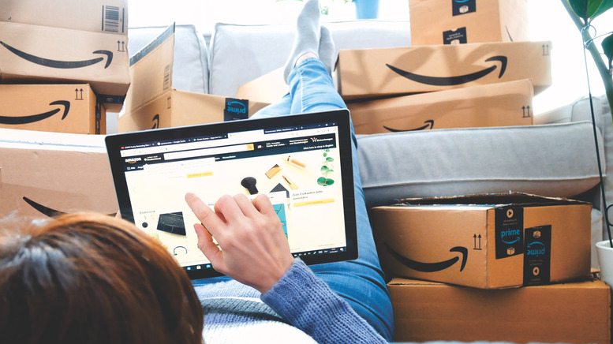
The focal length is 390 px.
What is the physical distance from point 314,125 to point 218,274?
266 mm

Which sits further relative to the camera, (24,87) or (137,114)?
(137,114)

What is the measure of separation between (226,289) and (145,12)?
1.92 metres

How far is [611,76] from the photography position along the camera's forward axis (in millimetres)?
724

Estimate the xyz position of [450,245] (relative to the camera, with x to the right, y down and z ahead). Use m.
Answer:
(0.27, 0.14, 0.73)

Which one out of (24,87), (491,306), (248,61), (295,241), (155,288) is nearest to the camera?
(155,288)

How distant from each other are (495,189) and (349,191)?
0.55 metres

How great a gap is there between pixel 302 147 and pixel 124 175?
265 millimetres

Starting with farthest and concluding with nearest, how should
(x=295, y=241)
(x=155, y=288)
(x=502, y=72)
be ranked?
(x=502, y=72), (x=295, y=241), (x=155, y=288)

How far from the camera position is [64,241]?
0.78ft

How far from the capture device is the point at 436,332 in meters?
0.74

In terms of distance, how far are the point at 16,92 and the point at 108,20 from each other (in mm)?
283

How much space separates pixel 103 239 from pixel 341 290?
17.3 inches

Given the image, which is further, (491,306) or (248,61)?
(248,61)

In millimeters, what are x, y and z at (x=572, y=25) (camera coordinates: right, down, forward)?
(998, -549, 1446)

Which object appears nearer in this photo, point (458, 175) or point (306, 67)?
point (458, 175)

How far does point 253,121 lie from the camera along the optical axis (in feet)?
1.86

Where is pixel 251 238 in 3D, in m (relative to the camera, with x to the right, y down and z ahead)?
(-0.06, 0.08, 0.44)

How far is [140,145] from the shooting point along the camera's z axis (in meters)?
0.56

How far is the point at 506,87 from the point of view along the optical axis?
1034 mm

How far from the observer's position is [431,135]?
39.4 inches

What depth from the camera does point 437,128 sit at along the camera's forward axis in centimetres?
109

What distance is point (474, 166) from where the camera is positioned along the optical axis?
967 millimetres
